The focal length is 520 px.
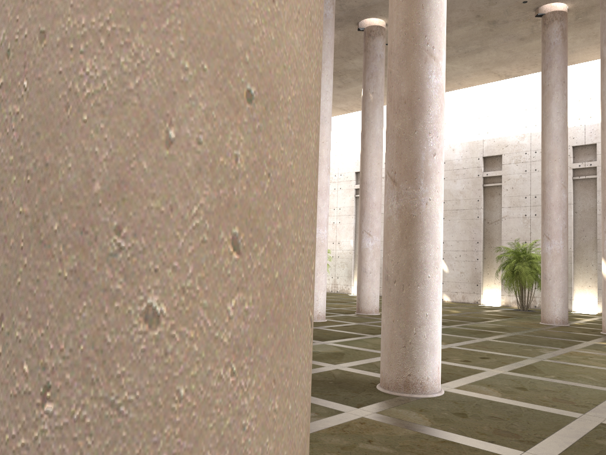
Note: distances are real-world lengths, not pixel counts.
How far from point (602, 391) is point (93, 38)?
8.33 m

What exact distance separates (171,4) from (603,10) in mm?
18029

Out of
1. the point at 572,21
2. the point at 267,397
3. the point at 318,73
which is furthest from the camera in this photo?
the point at 572,21

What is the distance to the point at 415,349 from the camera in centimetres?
669

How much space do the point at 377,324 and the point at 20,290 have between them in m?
14.6

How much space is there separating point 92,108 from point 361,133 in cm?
1846

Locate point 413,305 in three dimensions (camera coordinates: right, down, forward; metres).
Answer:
(1.42, 1.00, 6.73)

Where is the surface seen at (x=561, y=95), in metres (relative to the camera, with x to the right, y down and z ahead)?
(8.45, -4.32, 17.13)

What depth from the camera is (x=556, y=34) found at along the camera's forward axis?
1729 cm

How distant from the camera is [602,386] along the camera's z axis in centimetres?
765

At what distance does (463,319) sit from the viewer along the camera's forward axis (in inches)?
698

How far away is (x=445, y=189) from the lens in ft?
90.6

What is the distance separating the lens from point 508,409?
20.2 feet

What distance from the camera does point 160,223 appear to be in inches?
32.4

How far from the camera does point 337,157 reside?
1293 inches

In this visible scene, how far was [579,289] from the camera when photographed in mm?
23069

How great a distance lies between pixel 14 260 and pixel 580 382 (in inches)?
345

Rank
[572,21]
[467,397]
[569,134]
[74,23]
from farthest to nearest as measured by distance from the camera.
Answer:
[569,134]
[572,21]
[467,397]
[74,23]

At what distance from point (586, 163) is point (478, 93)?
659 cm

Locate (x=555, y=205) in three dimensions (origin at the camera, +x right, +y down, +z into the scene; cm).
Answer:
(812, -69, 1689)

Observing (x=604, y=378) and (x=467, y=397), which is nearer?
(x=467, y=397)

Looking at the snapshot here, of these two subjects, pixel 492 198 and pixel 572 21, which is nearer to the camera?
pixel 572 21

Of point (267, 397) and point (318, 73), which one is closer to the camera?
point (267, 397)
